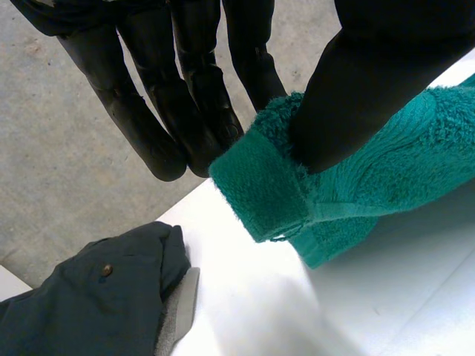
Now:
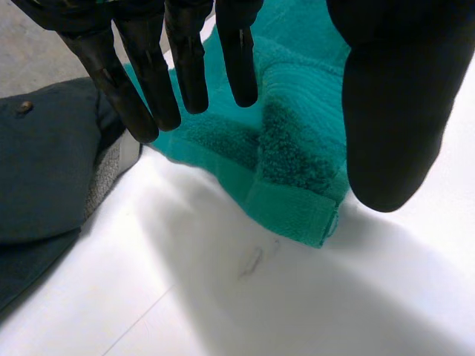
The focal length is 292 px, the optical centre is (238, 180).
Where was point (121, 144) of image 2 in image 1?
[177, 313]
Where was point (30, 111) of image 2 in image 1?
[110, 274]
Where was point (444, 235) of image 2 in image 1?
out of view
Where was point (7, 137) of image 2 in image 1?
[92, 307]
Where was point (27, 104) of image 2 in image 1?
[108, 267]
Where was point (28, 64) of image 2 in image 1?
[110, 187]
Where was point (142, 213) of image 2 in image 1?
out of view
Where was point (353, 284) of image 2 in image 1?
out of view
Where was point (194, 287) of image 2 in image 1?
out of view
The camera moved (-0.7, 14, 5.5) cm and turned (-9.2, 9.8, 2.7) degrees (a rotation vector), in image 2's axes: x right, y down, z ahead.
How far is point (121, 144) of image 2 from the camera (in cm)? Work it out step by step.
Same point in image 1: (177, 313)
Lens distortion: small
Without the rotation = (177, 313) rotated by (9.2, -9.8, -2.7) degrees = (133, 268)
Parallax in y = 268 - 144 = 124 px
Pixels from centre = 268 - 180 = 88 px
Depth = (focal length * move down - pixels from centre * move ahead) / parallax = (292 * 14 - 88 * 5.5) / 124 = (4088 - 484) / 124 = 3604 / 124 = 29.1 cm
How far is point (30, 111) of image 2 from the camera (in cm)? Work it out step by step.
Same point in image 1: (110, 274)
Lens distortion: small
Without the rotation = (110, 274) rotated by (9.2, -9.8, -2.7) degrees = (56, 238)
Parallax in y = 238 - 111 = 127 px
Pixels from centre = 238 - 180 = 58 px
Depth = (focal length * move down - pixels from centre * move ahead) / parallax = (292 * 14 - 58 * 5.5) / 127 = (4088 - 319) / 127 = 3769 / 127 = 29.7 cm
